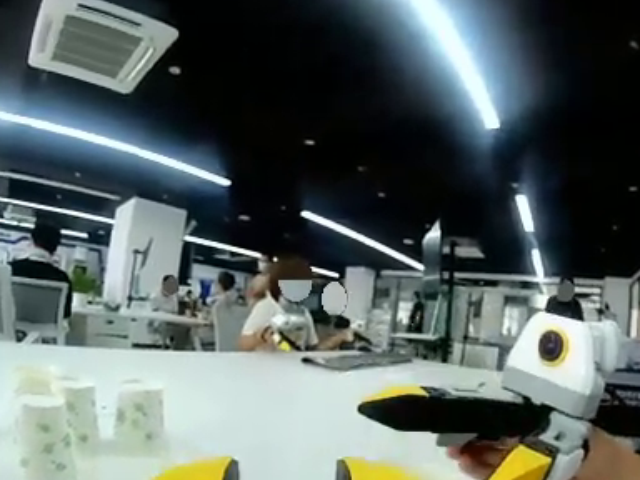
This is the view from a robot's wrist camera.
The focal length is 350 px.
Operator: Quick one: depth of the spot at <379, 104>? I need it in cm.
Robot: 282.7 cm
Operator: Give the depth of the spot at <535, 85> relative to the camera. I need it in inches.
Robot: 82.9 in
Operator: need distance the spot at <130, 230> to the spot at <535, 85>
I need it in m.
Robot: 5.387 m
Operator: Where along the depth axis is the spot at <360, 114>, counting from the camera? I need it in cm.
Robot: 300.7 cm
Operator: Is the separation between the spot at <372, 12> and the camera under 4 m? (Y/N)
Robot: Y
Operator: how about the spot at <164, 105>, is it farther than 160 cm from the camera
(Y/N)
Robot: Y
